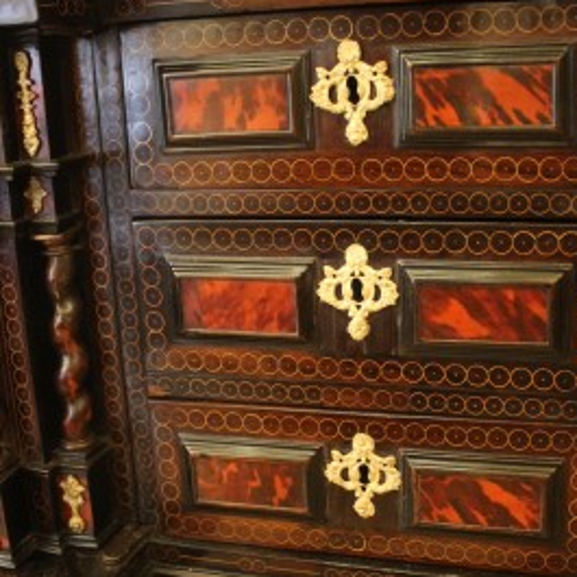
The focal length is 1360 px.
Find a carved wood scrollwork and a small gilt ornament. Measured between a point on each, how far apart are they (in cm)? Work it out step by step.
Carved wood scrollwork: pixel (68, 336), depth ≈ 111.5 cm
Small gilt ornament: pixel (27, 103), depth ≈ 106.3 cm
Gap in the image plane ≈ 18.5 cm
Depth gap = 111.5 - 106.3 = 5.2 cm
Total distance = √(gap in the image plane² + depth gap²) = √(18.5² + 5.2²) = 19.2 cm
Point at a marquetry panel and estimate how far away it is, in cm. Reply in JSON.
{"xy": [410, 136], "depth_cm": 103.1}
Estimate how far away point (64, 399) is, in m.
1.143
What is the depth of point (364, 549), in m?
1.134
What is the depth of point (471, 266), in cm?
104.5
